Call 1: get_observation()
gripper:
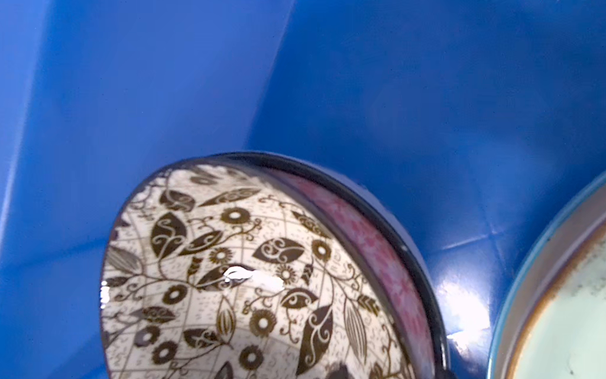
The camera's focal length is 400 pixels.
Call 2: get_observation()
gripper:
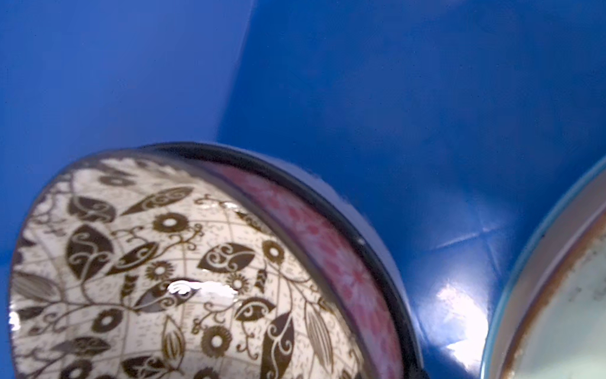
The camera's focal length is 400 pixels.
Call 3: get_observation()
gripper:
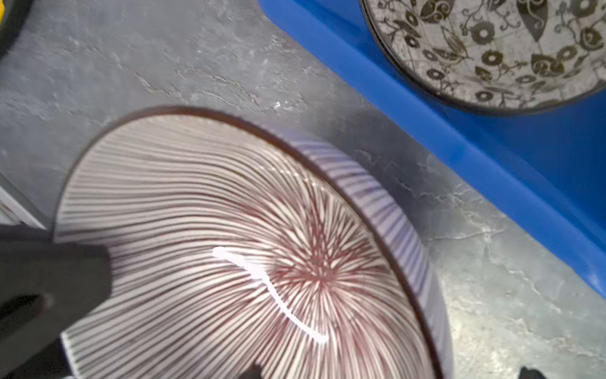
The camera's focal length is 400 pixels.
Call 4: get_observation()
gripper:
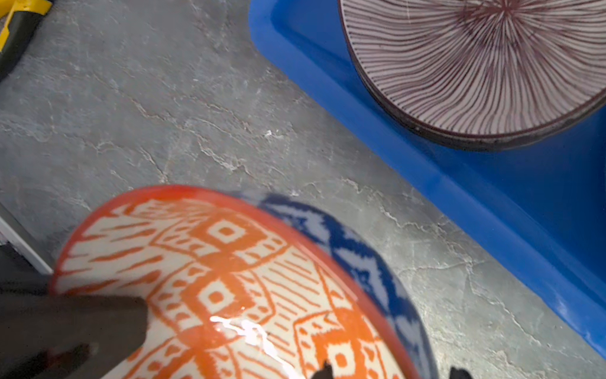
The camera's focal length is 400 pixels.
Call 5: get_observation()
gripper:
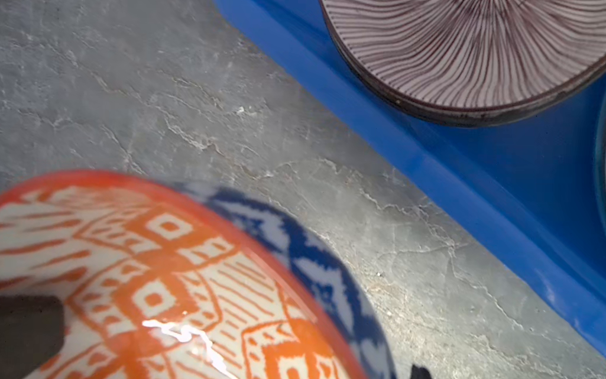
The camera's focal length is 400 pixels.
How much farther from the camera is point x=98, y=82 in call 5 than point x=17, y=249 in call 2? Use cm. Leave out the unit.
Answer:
19.9
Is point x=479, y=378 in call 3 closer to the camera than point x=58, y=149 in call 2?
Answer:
no
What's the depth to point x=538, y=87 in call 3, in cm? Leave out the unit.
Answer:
12.7
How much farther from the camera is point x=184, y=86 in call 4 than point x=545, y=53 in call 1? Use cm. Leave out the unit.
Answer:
19.5
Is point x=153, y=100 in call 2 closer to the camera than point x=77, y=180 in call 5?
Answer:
no
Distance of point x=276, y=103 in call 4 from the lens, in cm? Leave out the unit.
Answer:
28.7
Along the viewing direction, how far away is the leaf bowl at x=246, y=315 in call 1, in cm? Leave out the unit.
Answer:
15.8
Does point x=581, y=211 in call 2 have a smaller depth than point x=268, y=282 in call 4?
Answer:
yes
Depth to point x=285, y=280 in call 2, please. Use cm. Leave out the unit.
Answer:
13.8
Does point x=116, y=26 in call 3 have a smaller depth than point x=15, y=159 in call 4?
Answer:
yes
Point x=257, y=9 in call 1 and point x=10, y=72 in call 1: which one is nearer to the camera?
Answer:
point x=10, y=72 in call 1
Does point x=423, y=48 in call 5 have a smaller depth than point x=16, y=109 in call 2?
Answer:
no
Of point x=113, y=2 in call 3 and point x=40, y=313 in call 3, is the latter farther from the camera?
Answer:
no
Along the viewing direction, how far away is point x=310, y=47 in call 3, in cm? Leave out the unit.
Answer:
15.6
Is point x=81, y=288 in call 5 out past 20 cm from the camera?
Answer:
no
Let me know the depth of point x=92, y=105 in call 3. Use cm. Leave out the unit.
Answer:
36.3
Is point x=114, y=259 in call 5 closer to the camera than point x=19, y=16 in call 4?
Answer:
yes
